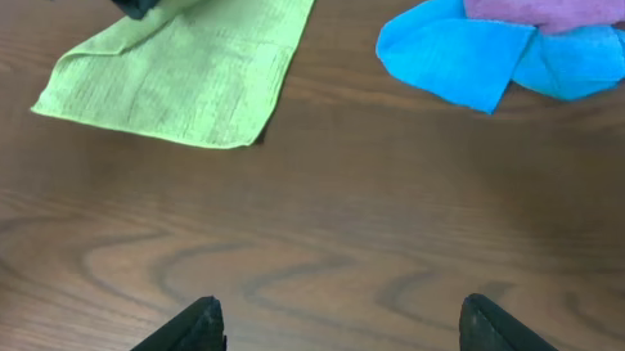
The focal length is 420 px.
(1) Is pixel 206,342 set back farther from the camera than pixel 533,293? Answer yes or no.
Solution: no
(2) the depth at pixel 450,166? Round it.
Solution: 44 cm
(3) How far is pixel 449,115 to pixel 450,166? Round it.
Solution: 6 cm
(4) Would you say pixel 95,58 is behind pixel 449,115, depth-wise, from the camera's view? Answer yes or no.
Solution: yes
